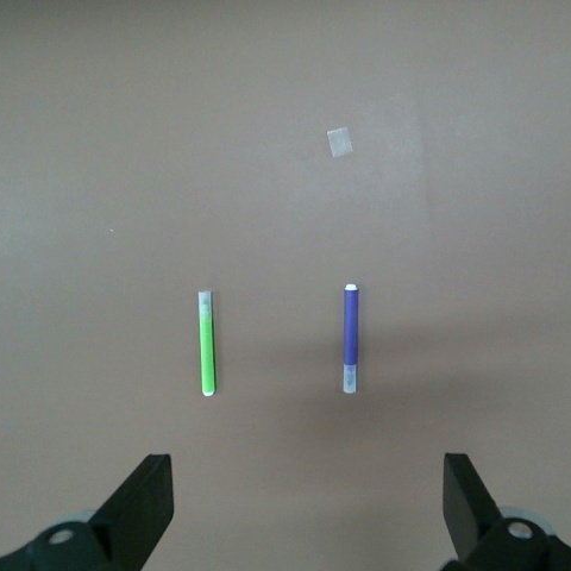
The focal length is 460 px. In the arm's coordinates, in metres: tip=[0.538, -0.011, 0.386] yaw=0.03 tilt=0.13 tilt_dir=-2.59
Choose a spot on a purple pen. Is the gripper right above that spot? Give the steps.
Purple pen: pixel (349, 339)
Going straight down, the gripper lands at: (366, 293)
Gap right in the picture ≈ -0.020 m
Gap up in the picture ≈ -0.055 m
Picture right, in the arm's axes = (cos(yaw), sin(yaw)) = (cos(0.03), sin(0.03)) = (1.000, 0.030)
Picture up, in the arm's axes = (-sin(yaw), cos(yaw)) = (-0.030, 1.000)
Move = gap right · picture right + gap up · picture up = -0.020 · (1.000, 0.030) + (-0.055) · (-0.030, 1.000) = (-0.018, -0.056) m
New position = tip + move = (0.538, -0.011) + (-0.018, -0.056) = (0.520, -0.067) m
Length of the move = √((-0.018)² + (-0.056)²) = 0.059 m
Lined up (within 0.02 m)? 0.059 ≥ 0.02, so no
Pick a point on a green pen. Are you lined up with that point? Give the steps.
Green pen: pixel (206, 343)
Going straight down, the gripper lands at: (366, 293)
Gap right in the picture ≈ -0.194 m
Gap up in the picture ≈ -0.059 m
Picture right, in the arm's axes = (cos(yaw), sin(yaw)) = (cos(0.03), sin(0.03)) = (1.000, 0.030)
Picture up, in the arm's axes = (-sin(yaw), cos(yaw)) = (-0.030, 1.000)
Move = gap right · picture right + gap up · picture up = -0.194 · (1.000, 0.030) + (-0.059) · (-0.030, 1.000) = (-0.192, -0.065) m
New position = tip + move = (0.538, -0.011) + (-0.192, -0.065) = (0.346, -0.076) m
Length of the move = √((-0.192)² + (-0.065)²) = 0.203 m
Lined up (within 0.02 m)? 0.203 ≥ 0.02, so no
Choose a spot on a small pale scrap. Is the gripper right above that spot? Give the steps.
Small pale scrap: pixel (340, 143)
Going straight down, the gripper lands at: (366, 293)
Gap right in the picture ≈ -0.027 m
Gap up in the picture ≈ 0.172 m
Picture right, in the arm's axes = (cos(yaw), sin(yaw)) = (cos(0.03), sin(0.03)) = (1.000, 0.030)
Picture up, in the arm's axes = (-sin(yaw), cos(yaw)) = (-0.030, 1.000)
Move = gap right · picture right + gap up · picture up = -0.027 · (1.000, 0.030) + 0.172 · (-0.030, 1.000) = (-0.032, 0.171) m
New position = tip + move = (0.538, -0.011) + (-0.032, 0.171) = (0.506, 0.160) m
Length of the move = √((-0.032)² + 0.171²) = 0.174 m
Lined up (within 0.02 m)? 0.174 ≥ 0.02, so no
